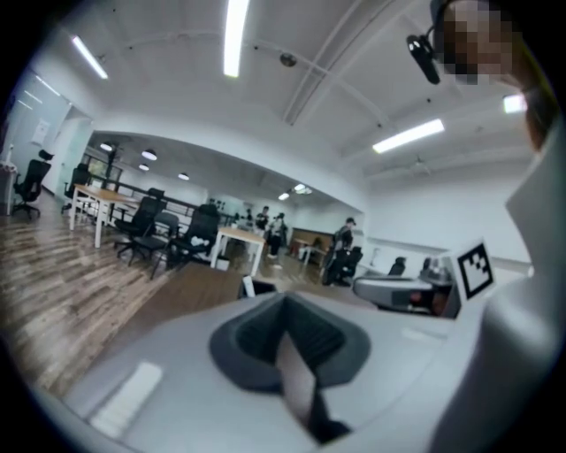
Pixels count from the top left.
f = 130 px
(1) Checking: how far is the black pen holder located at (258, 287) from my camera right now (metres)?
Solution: 0.317 m
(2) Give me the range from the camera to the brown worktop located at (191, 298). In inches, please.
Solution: 12.3 in
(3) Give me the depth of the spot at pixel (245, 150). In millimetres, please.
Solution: 2291 mm
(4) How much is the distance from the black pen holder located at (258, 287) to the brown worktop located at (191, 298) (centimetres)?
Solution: 21.1 cm
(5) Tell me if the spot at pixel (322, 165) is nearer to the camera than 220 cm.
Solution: nope
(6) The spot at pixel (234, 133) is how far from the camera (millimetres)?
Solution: 2209 mm
